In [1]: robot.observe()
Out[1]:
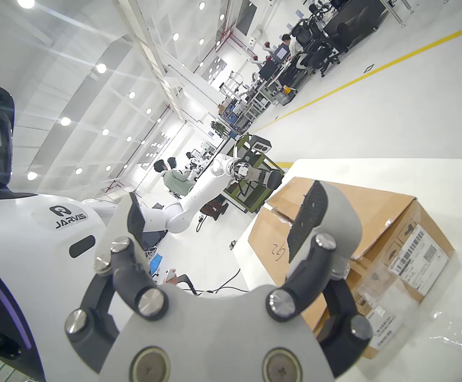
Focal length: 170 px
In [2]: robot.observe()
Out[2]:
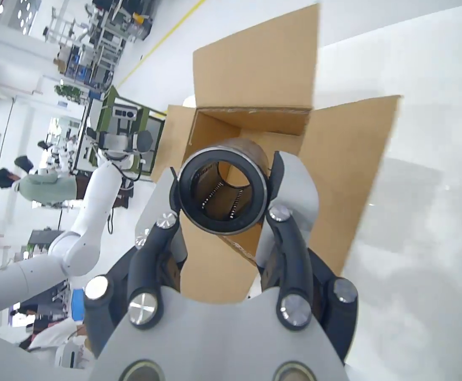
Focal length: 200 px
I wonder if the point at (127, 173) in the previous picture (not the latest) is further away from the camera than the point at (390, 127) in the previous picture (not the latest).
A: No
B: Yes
B
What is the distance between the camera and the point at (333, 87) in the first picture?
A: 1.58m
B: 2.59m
B
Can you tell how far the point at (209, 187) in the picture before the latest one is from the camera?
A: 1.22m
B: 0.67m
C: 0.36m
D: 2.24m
B
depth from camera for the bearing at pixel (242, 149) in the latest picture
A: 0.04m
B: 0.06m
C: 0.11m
C
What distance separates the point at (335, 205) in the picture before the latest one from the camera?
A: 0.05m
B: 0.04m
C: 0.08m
C
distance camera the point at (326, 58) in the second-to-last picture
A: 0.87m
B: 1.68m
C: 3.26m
C
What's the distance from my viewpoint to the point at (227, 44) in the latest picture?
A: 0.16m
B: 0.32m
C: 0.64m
B
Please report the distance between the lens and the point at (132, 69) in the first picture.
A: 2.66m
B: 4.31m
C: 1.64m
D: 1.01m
B
